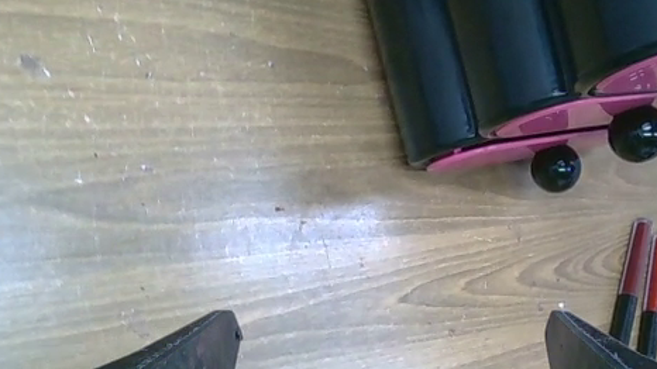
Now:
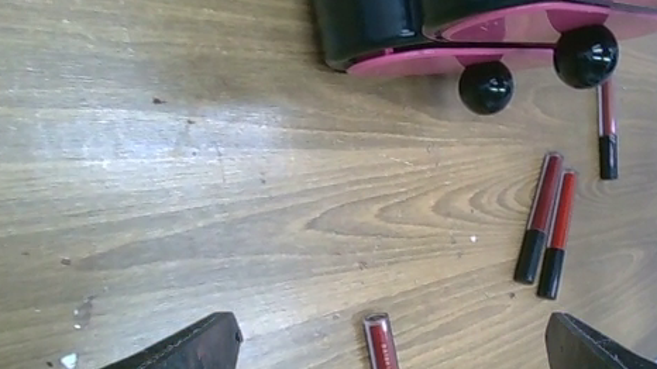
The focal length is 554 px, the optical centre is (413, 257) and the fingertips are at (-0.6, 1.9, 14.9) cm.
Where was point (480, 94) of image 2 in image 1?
[551, 175]
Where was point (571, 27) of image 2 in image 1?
[622, 110]
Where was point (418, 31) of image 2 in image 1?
[476, 133]
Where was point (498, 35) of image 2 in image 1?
[559, 124]
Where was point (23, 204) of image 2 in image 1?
[185, 293]
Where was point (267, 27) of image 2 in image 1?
[361, 142]
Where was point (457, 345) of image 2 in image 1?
out of view
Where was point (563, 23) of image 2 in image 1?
[613, 108]
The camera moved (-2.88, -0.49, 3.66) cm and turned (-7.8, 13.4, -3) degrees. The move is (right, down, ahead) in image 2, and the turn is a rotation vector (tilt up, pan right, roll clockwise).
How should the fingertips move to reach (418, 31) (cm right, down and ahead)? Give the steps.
Match in image 1: (476, 133)
Lens distortion: small
Corrected for the turn = (476, 133) rotated by (7.8, -13.4, 3) degrees = (354, 51)
Shift in x = 354 - 418 = -64 px
Pixels from centre = 354 - 413 = -59 px
Depth = (focal length * move right - pixels from centre * move ahead) / shift = (554 * (-2.88) - (-59) * 3.66) / (-64) = (-1595.52 - (-215.94)) / (-64) = -1379.58 / (-64) = 21.6 cm
Right of the camera = (x - centre x) * depth / focal length = (418 - 413) * 21.6 / 554 = 0.2 cm
Down from the camera = (y - centre y) * depth / focal length = (31 - 257) * 21.6 / 554 = -8.8 cm
From the fingertips = (right, down, depth) - fingertips = (0.2, -8.8, 21.6) - (-0.6, 1.9, 14.9) = (0.8, -10.7, 6.7) cm
Would the fingertips close on that exact spot? no
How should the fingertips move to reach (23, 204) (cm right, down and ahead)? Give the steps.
Match in image 1: (185, 293)
Lens distortion: small, but the point shifts too little to triangulate reliably
Depth by eye ≈ 18.1 cm
Right of the camera ≈ -12.9 cm
Down from the camera ≈ -1.7 cm
From the fingertips = (right, down, depth) - fingertips = (-12.9, -1.7, 18.1) - (-0.6, 1.9, 14.9) = (-12.3, -3.6, 3.2) cm
Would the fingertips close on that exact spot? no
